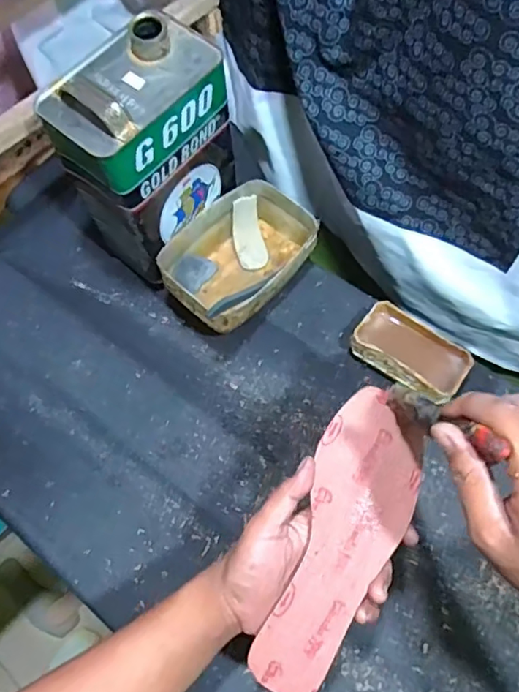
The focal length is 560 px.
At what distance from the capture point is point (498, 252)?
2.397 feet

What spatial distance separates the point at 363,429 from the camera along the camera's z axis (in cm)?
44.4

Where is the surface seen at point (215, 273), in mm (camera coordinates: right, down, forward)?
(-56, -91, 700)

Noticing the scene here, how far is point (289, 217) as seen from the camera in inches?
27.30

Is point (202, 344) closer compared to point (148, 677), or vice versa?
point (148, 677)

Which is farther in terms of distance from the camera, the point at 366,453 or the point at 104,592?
the point at 104,592

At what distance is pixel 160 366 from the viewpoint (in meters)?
0.66

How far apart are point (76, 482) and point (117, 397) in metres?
0.10

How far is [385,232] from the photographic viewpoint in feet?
2.63

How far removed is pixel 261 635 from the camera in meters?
0.42

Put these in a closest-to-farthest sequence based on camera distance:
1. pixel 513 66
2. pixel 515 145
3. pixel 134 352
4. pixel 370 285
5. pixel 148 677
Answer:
pixel 148 677 → pixel 513 66 → pixel 515 145 → pixel 134 352 → pixel 370 285

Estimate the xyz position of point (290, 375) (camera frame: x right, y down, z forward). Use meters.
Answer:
(0.038, 0.036, 0.674)

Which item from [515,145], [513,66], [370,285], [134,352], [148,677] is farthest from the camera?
[370,285]

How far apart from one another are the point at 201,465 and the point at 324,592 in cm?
22.1

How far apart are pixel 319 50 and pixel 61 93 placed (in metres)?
0.33

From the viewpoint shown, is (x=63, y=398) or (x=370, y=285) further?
(x=370, y=285)

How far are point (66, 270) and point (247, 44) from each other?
39.2cm

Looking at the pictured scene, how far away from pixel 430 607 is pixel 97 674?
0.32 metres

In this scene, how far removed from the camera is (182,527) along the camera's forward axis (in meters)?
0.58

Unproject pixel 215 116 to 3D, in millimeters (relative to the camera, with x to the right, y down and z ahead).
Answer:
(-45, -235, 571)

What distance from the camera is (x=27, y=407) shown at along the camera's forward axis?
0.64 meters

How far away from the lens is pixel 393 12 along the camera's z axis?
59.0 cm

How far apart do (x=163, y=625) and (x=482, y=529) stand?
24.5cm
